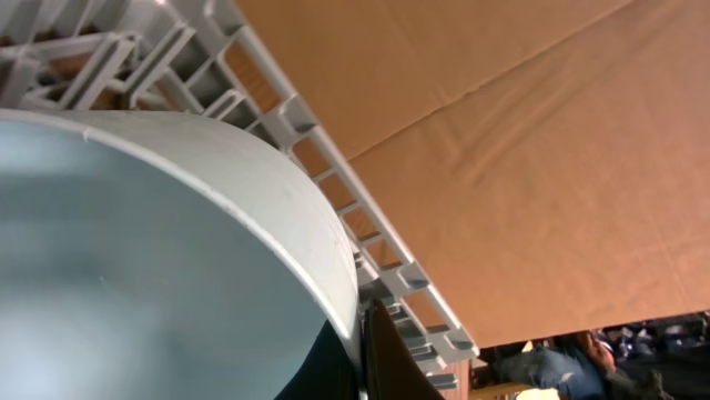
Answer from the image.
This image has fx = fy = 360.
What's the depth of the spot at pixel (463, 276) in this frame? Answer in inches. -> 21.5 in.
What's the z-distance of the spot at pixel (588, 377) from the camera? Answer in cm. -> 143.8 cm.
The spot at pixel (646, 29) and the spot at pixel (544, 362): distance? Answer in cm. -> 157.3 cm.
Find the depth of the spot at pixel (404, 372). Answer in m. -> 0.063 m.
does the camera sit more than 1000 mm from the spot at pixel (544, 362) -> Yes.
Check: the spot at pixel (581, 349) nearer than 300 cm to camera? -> Yes.
